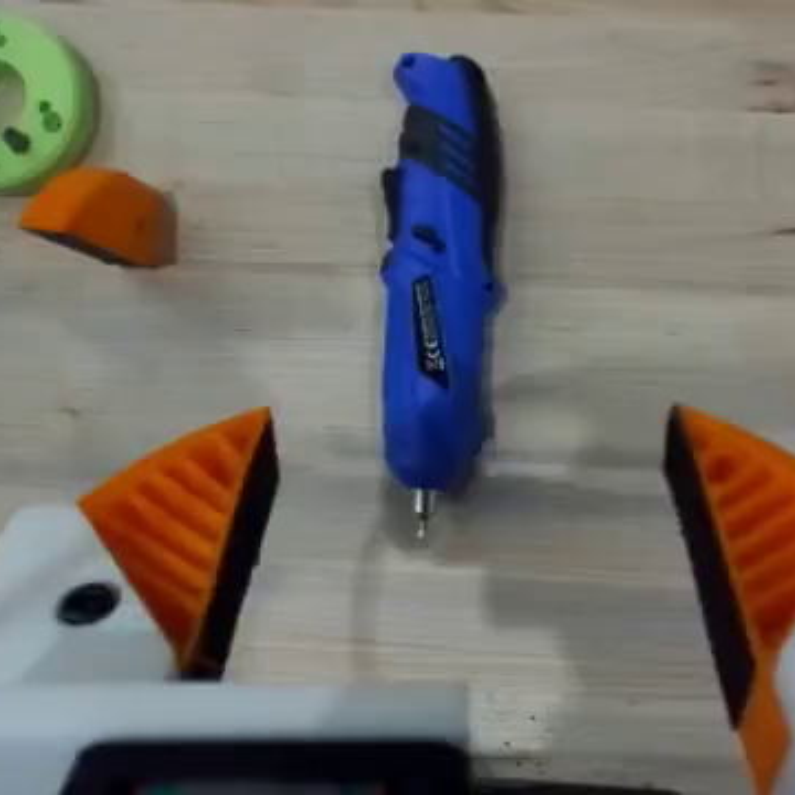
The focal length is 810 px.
- Along the viewing direction, how far away is the screwdriver? A rough figure will do. Spell it out.
- three hundred sixty-four millimetres
- Check the length of the screwdriver. A rough figure will do. Spell it out.
- two hundred millimetres
- teleop here, will the screwdriver fit between the pads at 40 millimetres open?
- nope
